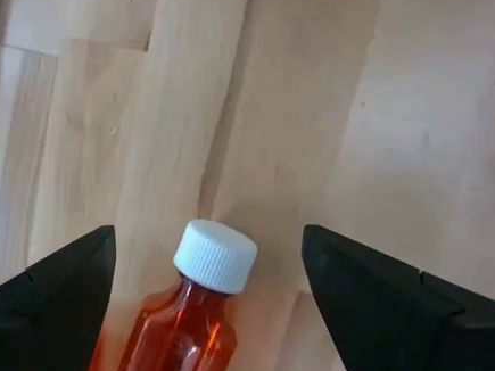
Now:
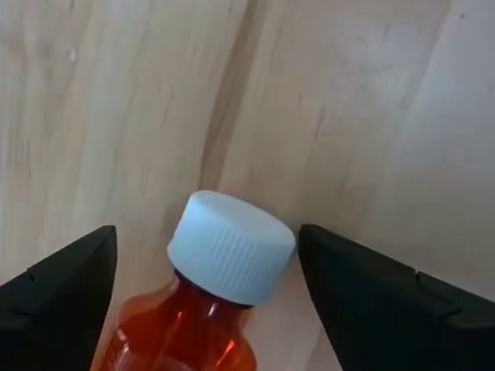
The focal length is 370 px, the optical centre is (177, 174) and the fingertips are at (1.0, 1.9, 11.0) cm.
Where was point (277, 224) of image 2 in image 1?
[245, 238]
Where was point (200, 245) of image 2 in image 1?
[194, 254]
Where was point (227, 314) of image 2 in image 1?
[215, 301]
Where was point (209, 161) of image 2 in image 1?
[204, 201]
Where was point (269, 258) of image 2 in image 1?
[240, 262]
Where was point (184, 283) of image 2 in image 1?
[185, 280]
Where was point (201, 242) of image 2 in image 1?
[195, 252]
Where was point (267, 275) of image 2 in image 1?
[241, 273]
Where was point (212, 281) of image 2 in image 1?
[203, 278]
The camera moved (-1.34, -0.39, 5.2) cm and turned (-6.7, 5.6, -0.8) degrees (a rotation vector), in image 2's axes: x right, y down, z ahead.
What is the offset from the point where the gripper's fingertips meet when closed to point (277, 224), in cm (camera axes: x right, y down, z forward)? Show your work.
Match in image 1: (245, 238)
Lens distortion: small
Corrected for the turn = (245, 238) rotated by (6.7, -5.6, 0.8) degrees = (207, 194)
Parallax in x = 207 − 277 = -70 px
Pixels from centre = 207 − 177 = 30 px
Depth = (focal length × move right − pixels from centre × move ahead) ÷ parallax = (370 × (-1.34) − 30 × 5.2) ÷ (-70) = (-495.8 − 156) ÷ (-70) = -651.8 ÷ (-70) = 9.3 cm
Right of the camera = (x − centre x) × depth ÷ focal length = (277 − 177) × 9.3 ÷ 370 = 2.5 cm
Down from the camera = (y − centre y) × depth ÷ focal length = (224 − 174) × 9.3 ÷ 370 = 1.3 cm
Offset = (right, down, depth) − fingertips = (2.5, 1.3, 9.3) − (1.0, 1.9, 11.0) = (1.5, -0.6, -1.7) cm
If I closed now, would that point be between the fingertips? maybe
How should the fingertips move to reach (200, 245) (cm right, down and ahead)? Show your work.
Match in image 1: (194, 254)
Lens distortion: small
Corrected for the turn = (194, 254) rotated by (6.7, -5.6, 0.8) degrees = (157, 210)
Parallax in x = 157 − 200 = -43 px
Pixels from centre = 157 − 177 = -20 px
Depth = (focal length × move right − pixels from centre × move ahead) ÷ parallax = (370 × (-1.34) − (-20) × 5.2) ÷ (-43) = (-495.8 − (-104)) ÷ (-43) = -391.8 ÷ (-43) = 9.1 cm
Right of the camera = (x − centre x) × depth ÷ focal length = (200 − 177) × 9.1 ÷ 370 = 0.6 cm
Down from the camera = (y − centre y) × depth ÷ focal length = (245 − 174) × 9.1 ÷ 370 = 1.7 cm
Offset = (right, down, depth) − fingertips = (0.6, 1.7, 9.1) − (1.0, 1.9, 11.0) = (-0.4, -0.2, -1.9) cm
If I closed now, would that point be between the fingertips? yes
